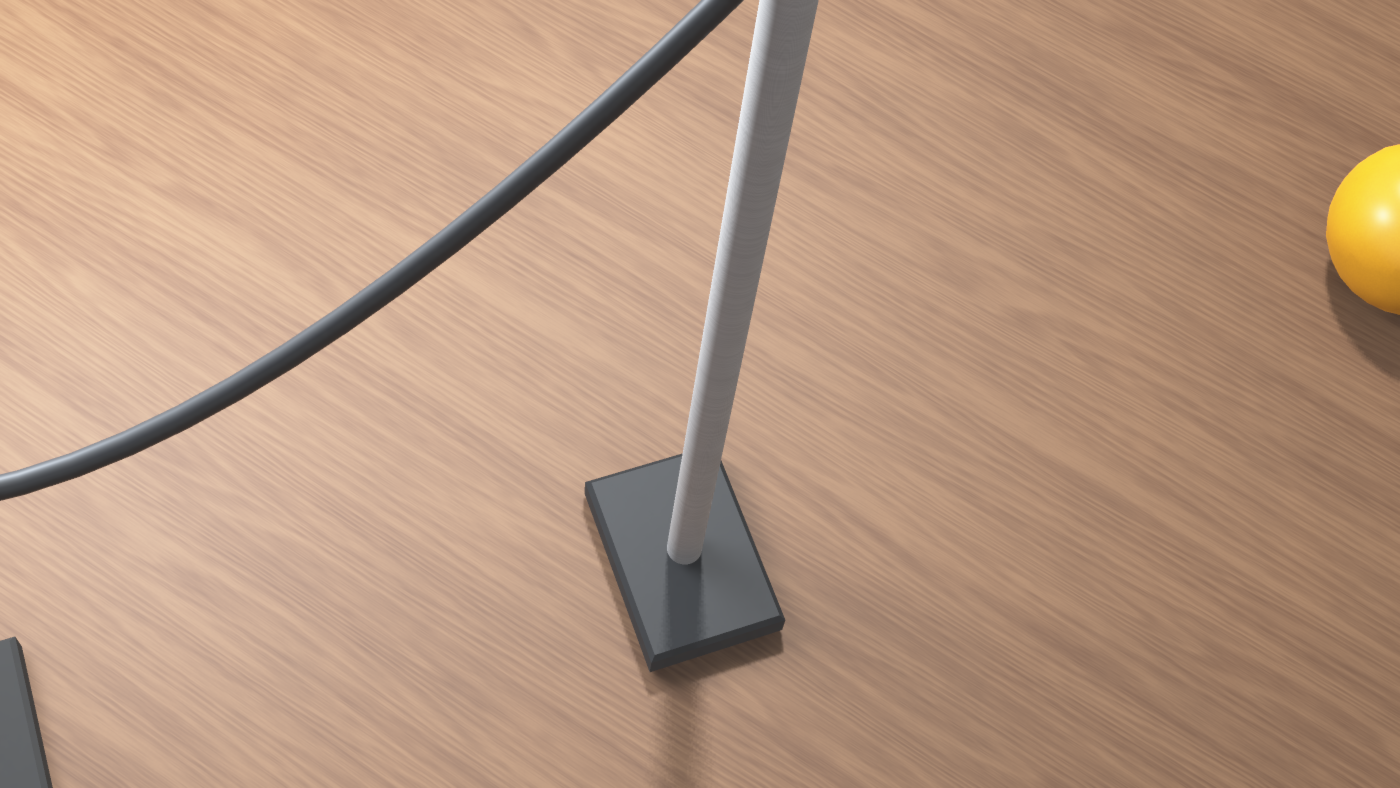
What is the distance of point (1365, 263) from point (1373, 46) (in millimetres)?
161

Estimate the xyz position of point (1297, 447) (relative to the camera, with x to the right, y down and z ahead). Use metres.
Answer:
(0.255, 0.023, 0.815)

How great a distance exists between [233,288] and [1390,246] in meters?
0.49

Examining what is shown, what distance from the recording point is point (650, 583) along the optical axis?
0.75 meters

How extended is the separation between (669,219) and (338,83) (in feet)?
0.54

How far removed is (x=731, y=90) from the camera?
87.7 cm

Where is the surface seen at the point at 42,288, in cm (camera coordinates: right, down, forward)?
(-27.5, -4.4, 80.1)

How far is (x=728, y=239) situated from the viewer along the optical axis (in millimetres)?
542

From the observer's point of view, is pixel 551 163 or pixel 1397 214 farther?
pixel 1397 214

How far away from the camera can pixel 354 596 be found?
0.75 meters

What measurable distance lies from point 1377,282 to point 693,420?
33.9cm

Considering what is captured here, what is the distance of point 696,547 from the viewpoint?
0.74 m

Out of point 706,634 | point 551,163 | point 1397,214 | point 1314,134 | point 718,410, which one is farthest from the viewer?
point 1314,134

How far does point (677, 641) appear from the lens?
73.6cm

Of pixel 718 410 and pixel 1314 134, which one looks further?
pixel 1314 134

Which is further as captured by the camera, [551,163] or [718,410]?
[718,410]

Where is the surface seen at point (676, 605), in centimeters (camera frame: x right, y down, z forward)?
(-0.9, 8.2, 74.3)

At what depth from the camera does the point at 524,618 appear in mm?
751

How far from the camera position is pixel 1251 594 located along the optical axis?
781 mm

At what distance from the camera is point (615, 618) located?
0.75 m

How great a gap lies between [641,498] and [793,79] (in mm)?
316

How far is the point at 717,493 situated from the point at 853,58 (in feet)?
0.79

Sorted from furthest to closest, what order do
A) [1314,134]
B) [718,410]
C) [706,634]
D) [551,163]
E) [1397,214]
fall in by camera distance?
[1314,134] → [1397,214] → [706,634] → [718,410] → [551,163]
